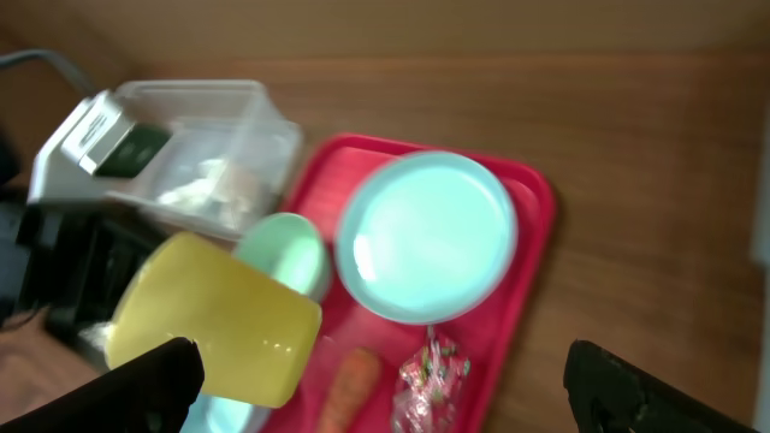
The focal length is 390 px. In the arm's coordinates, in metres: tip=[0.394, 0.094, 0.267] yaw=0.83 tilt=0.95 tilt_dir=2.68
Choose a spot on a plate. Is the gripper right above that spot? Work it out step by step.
Plate: pixel (428, 227)
Spot straight below the gripper: (500, 397)
Offset right in the image ≈ -0.051 m
Offset up in the image ≈ 0.163 m
Image right, in the arm's axes = (cos(yaw), sin(yaw)) = (cos(0.83), sin(0.83)) = (0.675, 0.738)
Image up, in the arm's axes = (-sin(yaw), cos(yaw)) = (-0.738, 0.675)
Move = offset right · image right + offset up · image up = -0.051 · (0.675, 0.738) + 0.163 · (-0.738, 0.675) = (-0.155, 0.072) m
New position = tip + move = (0.394, 0.094) + (-0.155, 0.072) = (0.239, 0.166) m
Length of the move = √((-0.155)² + 0.072²) = 0.171 m
Lined up (within 0.02 m)? 0.171 ≥ 0.02, so no
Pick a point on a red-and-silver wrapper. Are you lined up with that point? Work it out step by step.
Red-and-silver wrapper: pixel (434, 373)
Spot straight below the gripper: (500, 397)
Offset right in the image ≈ -0.051 m
Offset up in the image ≈ 0.019 m
Image right, in the arm's axes = (cos(yaw), sin(yaw)) = (cos(0.83), sin(0.83)) = (0.675, 0.738)
Image up, in the arm's axes = (-sin(yaw), cos(yaw)) = (-0.738, 0.675)
Move = offset right · image right + offset up · image up = -0.051 · (0.675, 0.738) + 0.019 · (-0.738, 0.675) = (-0.048, -0.025) m
New position = tip + move = (0.394, 0.094) + (-0.048, -0.025) = (0.346, 0.069) m
Length of the move = √((-0.048)² + (-0.025)²) = 0.054 m
Lined up (within 0.02 m)? 0.054 ≥ 0.02, so no
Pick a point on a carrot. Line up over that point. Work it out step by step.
Carrot: pixel (356, 378)
Spot straight below the gripper: (500, 397)
Offset right in the image ≈ -0.116 m
Offset up in the image ≈ 0.016 m
Image right, in the arm's axes = (cos(yaw), sin(yaw)) = (cos(0.83), sin(0.83)) = (0.675, 0.738)
Image up, in the arm's axes = (-sin(yaw), cos(yaw)) = (-0.738, 0.675)
Move = offset right · image right + offset up · image up = -0.116 · (0.675, 0.738) + 0.016 · (-0.738, 0.675) = (-0.090, -0.075) m
New position = tip + move = (0.394, 0.094) + (-0.090, -0.075) = (0.304, 0.019) m
Length of the move = √((-0.090)² + (-0.075)²) = 0.117 m
Lined up already (within 0.02 m)? 0.117 ≥ 0.02, so no
